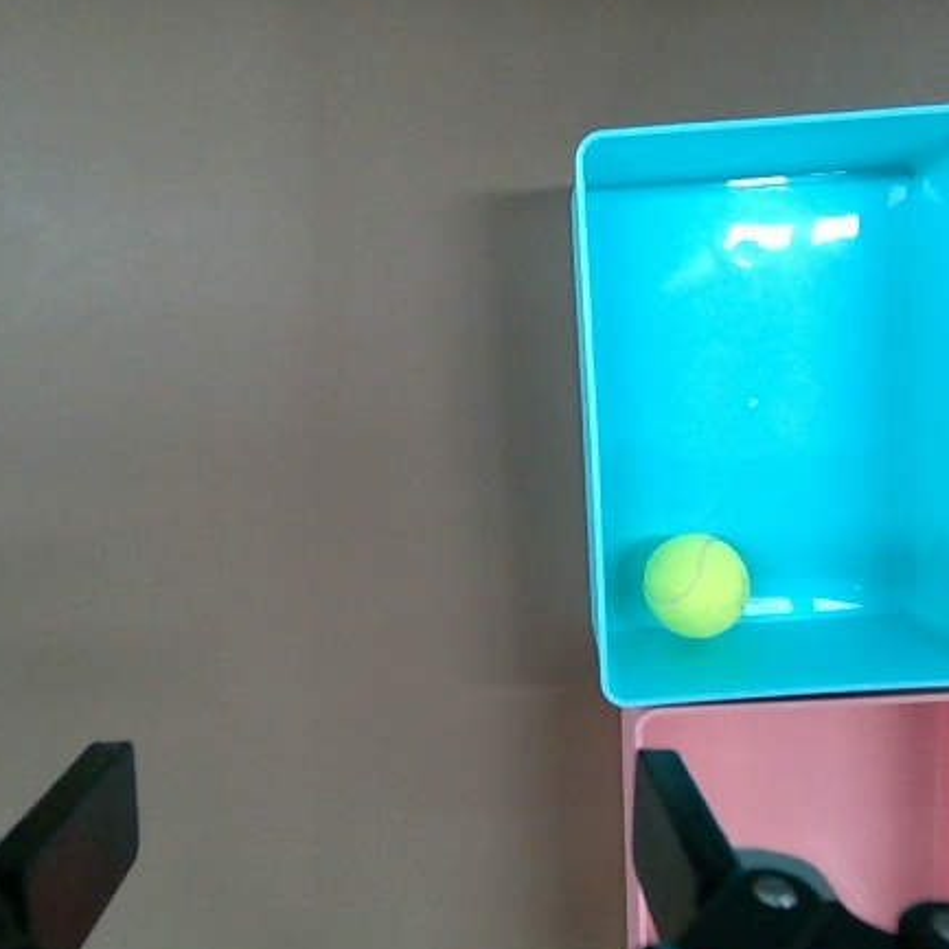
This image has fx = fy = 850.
> Judging by the image, how wide do you think the yellow-green tennis ball near (x=698, y=586) is?
0.066 meters.
> The pink bin near (x=838, y=807) is how far from the camera?
0.595 meters.
> What distance is the blue bin near (x=794, y=369) from the camera at?
0.560 meters.
